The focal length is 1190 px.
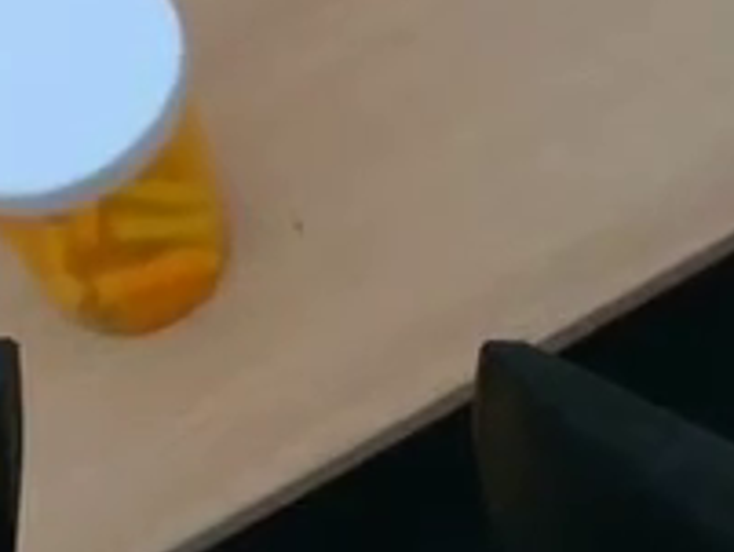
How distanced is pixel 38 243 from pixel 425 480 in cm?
19.1

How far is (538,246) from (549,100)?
0.103 ft

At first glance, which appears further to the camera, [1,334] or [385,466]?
[385,466]

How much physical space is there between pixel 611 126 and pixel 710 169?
0.019 m

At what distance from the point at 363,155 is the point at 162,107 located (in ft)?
0.239

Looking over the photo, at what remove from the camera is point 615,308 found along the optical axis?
0.224 metres

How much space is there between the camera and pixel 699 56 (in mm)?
239

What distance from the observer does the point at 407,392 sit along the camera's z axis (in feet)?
0.701

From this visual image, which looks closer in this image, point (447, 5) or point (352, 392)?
point (352, 392)

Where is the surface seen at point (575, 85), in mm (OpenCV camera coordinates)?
(39, -37, 237)

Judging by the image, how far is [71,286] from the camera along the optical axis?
20.5 cm

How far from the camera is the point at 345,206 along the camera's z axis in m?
0.230

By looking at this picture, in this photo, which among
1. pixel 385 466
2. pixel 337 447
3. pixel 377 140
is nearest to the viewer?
pixel 337 447

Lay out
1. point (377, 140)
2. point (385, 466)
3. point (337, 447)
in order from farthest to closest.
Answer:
point (385, 466) > point (377, 140) > point (337, 447)

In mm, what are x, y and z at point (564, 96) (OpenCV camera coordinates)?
(36, -35, 237)

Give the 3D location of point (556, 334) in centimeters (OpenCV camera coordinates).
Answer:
(3.2, 1.0, 21.8)

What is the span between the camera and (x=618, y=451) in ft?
0.281

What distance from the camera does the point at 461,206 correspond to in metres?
0.228

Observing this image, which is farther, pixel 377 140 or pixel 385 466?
pixel 385 466

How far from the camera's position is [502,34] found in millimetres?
243

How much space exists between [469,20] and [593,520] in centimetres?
17.2

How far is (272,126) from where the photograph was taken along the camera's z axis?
0.238 meters
